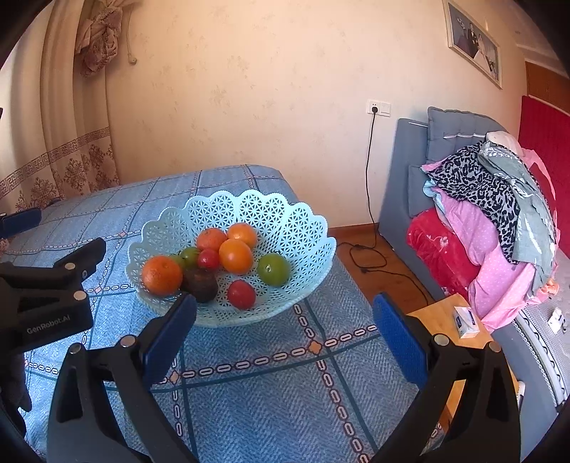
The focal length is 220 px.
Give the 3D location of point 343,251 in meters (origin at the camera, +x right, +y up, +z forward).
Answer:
(0.416, -0.118, 1.441)

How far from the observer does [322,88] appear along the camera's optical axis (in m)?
0.985

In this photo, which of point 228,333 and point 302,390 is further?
point 228,333

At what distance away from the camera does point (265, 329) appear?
18.9 cm

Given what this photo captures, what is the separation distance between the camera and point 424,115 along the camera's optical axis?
45.01 inches

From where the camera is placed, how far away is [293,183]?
1.275 meters

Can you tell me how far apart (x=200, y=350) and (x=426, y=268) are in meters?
1.326

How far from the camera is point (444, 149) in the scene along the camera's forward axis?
3.361 feet

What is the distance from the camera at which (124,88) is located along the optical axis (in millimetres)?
730

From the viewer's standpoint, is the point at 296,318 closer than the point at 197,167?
Yes

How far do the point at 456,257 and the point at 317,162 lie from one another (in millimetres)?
949

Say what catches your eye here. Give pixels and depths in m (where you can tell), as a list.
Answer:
- small white box (467,322)
- grey sofa (410,192): 1.179 m
- blue checked tablecloth (278,392): 0.137 m
- power cord (371,249)
- pale blue lattice basket (303,220): 0.269 m
- wooden side table (445,321): 0.602 m

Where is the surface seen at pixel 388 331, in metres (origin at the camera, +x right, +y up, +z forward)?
(0.050, -0.045, 0.087)

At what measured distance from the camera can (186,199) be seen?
1.319ft

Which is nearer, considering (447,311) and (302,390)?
(302,390)

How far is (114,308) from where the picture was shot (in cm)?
19.4

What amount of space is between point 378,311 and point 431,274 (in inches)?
48.88

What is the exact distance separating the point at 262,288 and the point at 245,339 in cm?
6.4
